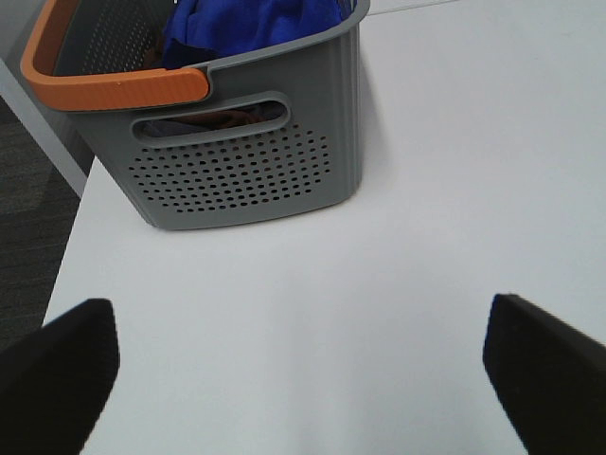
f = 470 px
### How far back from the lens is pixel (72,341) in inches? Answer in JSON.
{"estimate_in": 3.9}

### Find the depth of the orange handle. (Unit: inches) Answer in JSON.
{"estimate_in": 12.6}

